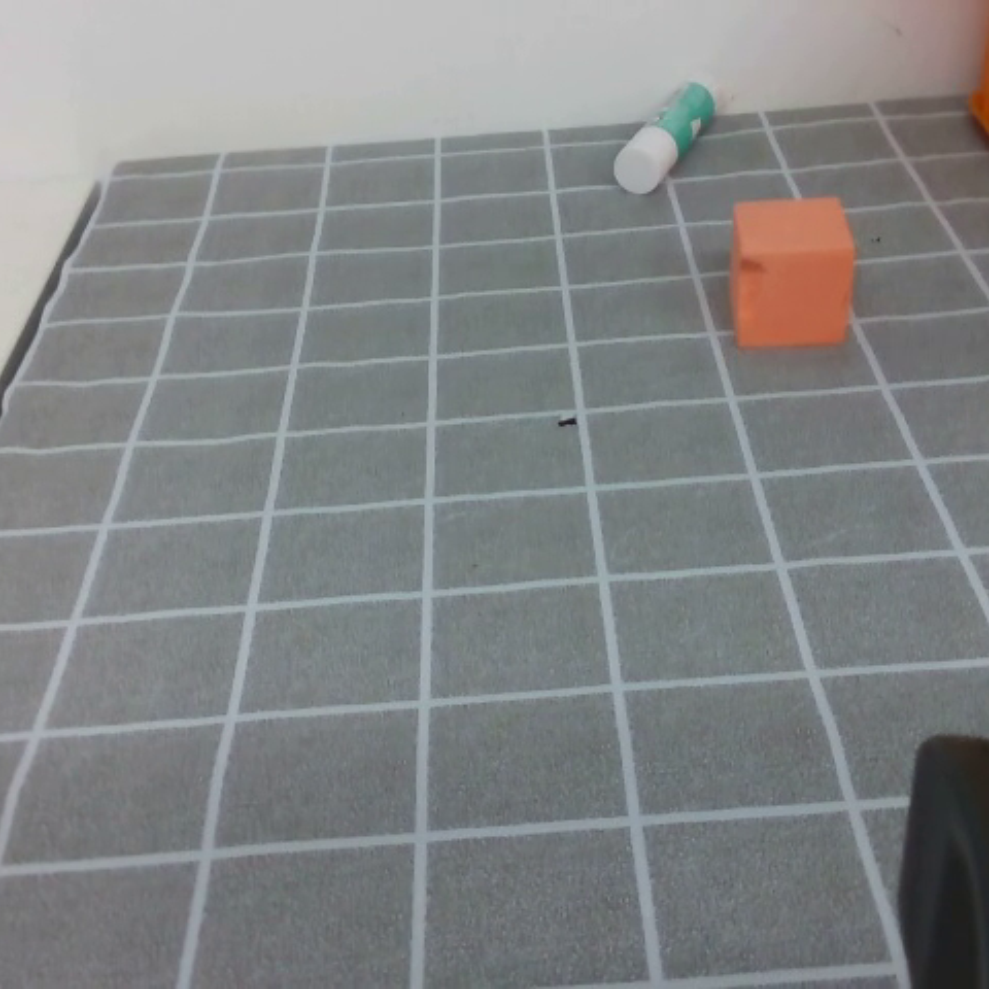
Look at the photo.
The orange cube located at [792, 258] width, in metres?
Somewhere near 0.040m.
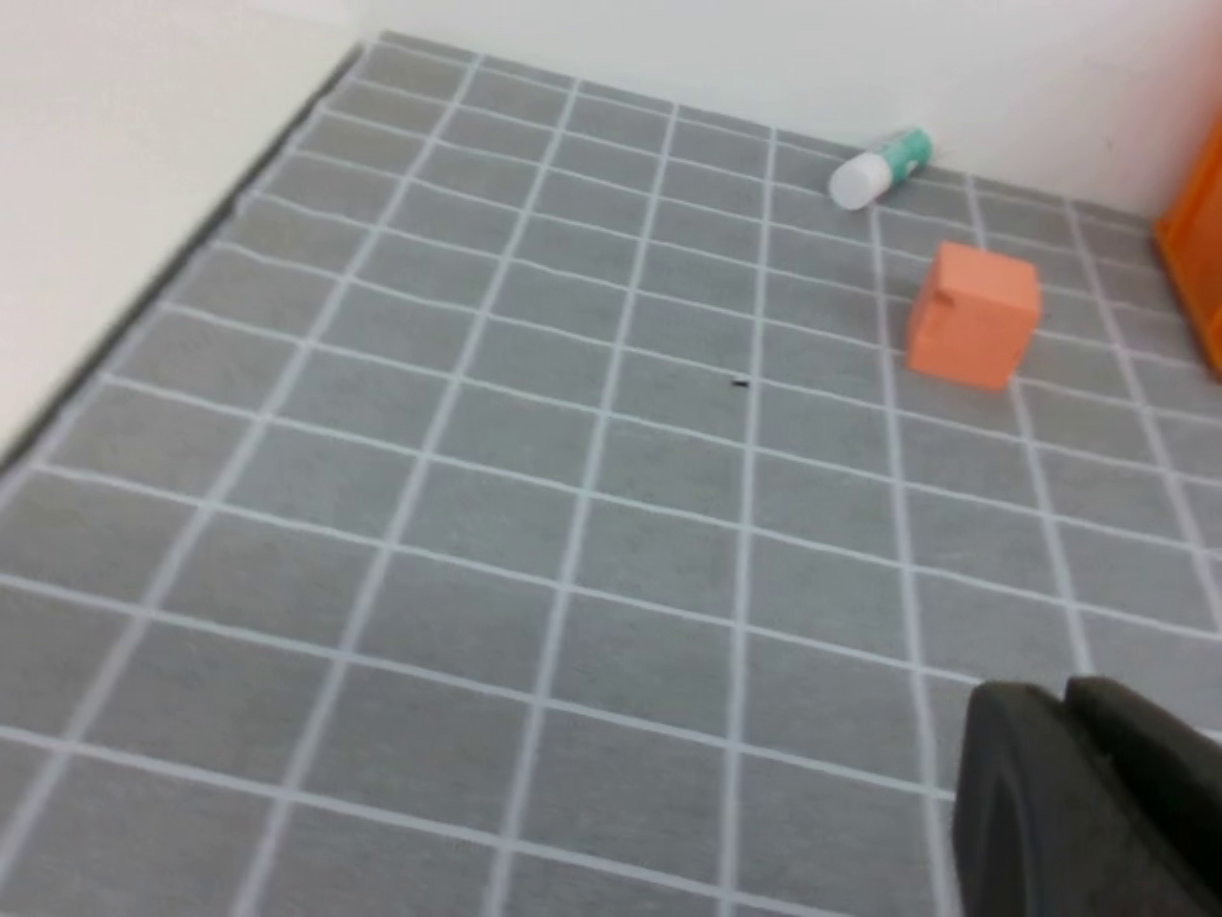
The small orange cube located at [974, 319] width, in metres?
Somewhere near 0.043m.
